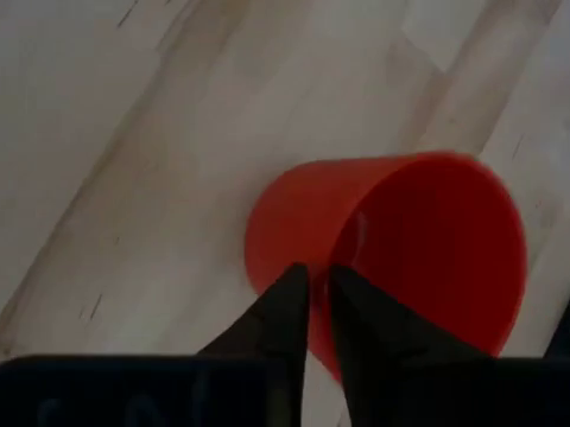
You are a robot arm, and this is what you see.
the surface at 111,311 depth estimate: 174 millimeters.
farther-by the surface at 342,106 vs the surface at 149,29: 38 millimeters.
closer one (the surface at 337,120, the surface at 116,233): The surface at 116,233.
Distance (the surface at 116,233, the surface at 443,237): 143 millimeters.
